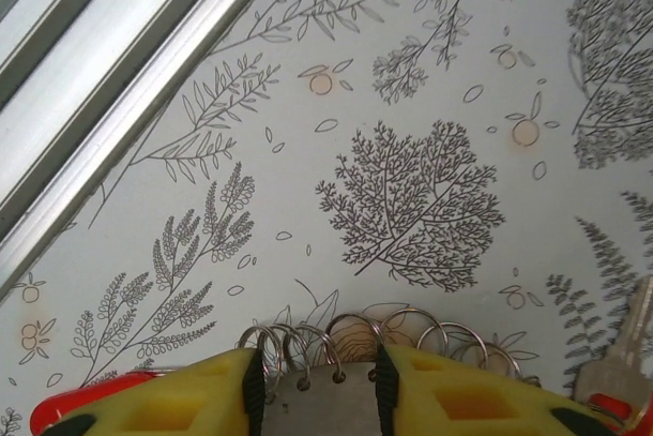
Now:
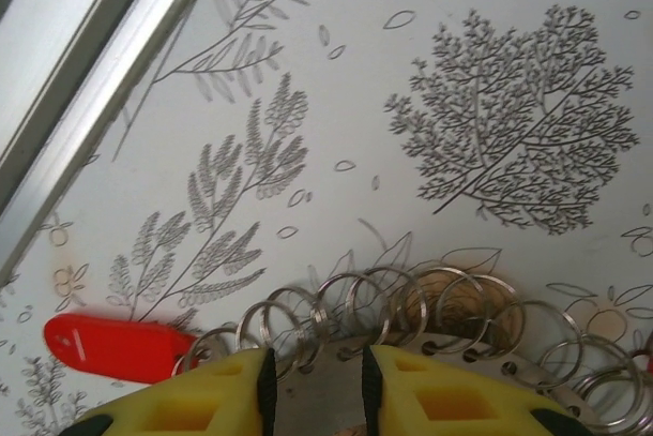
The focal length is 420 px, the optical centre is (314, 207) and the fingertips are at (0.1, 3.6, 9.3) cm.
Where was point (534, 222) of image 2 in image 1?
[433, 281]
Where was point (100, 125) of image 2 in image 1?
[79, 198]
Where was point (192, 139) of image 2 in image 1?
[158, 212]
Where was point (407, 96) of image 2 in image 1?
[332, 183]
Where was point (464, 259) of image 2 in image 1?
[380, 312]
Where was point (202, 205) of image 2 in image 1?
[164, 266]
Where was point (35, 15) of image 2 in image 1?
[32, 108]
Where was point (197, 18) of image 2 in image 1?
[169, 117]
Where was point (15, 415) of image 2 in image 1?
out of view
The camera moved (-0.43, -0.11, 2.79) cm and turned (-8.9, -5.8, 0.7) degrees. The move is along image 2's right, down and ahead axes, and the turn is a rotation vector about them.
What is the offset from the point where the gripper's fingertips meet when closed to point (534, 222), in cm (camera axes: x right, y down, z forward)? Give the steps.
Same point in image 1: (433, 281)
Lens distortion: small
With the camera's turn undone = (433, 281) rotated by (8.9, 5.8, -0.7) degrees = (479, 215)
Parallax in x = 479 − 534 = -55 px
Pixels from centre = 479 − 314 = 165 px
Depth = (focal length × move right − pixels from centre × move ahead) ÷ parallax = (420 × (-0.43) − 165 × 2.79) ÷ (-55) = (-180.6 − 460.35) ÷ (-55) = -640.95 ÷ (-55) = 11.7 cm
Right of the camera = (x − centre x) × depth ÷ focal length = (534 − 314) × 11.7 ÷ 420 = 6.1 cm
Down from the camera = (y − centre y) × depth ÷ focal length = (222 − 207) × 11.7 ÷ 420 = 0.4 cm
From the fingertips = (right, down, depth) − fingertips = (6.1, 0.4, 11.7) − (0.1, 3.6, 9.3) = (6.0, -3.2, 2.4) cm
Between the fingers? no
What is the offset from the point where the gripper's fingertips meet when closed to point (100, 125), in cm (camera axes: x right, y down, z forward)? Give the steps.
Same point in image 1: (79, 198)
Lens distortion: small
With the camera's turn undone = (79, 198) rotated by (8.9, 5.8, -0.7) degrees = (129, 137)
Parallax in x = 129 − 100 = 29 px
Pixels from centre = 129 − 314 = -185 px
Depth = (focal length × move right − pixels from centre × move ahead) ÷ parallax = (420 × (-0.43) − (-185) × 2.79) ÷ 29 = (-180.6 − (-516.15)) ÷ 29 = 335.55 ÷ 29 = 11.6 cm
Right of the camera = (x − centre x) × depth ÷ focal length = (100 − 314) × 11.6 ÷ 420 = -5.9 cm
Down from the camera = (y − centre y) × depth ÷ focal length = (125 − 207) × 11.6 ÷ 420 = -2.3 cm
From the fingertips = (right, down, depth) − fingertips = (-5.9, -2.3, 11.6) − (0.1, 3.6, 9.3) = (-6.0, -5.9, 2.3) cm
Between the fingers? no
